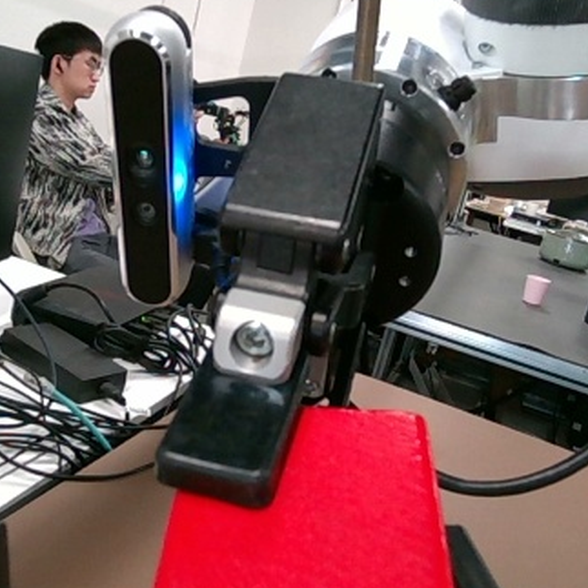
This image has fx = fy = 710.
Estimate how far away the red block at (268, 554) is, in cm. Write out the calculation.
Real size ≈ 5.5 cm
Opposite edges: (162, 554), (446, 554)
Size in the image = 446 - 162 = 284 px
Depth = focal length × real size / size in the image = 710 × 5.5 / 284 = 13.8 cm
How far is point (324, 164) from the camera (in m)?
0.192
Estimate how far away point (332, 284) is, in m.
0.203
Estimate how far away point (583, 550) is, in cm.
85.3
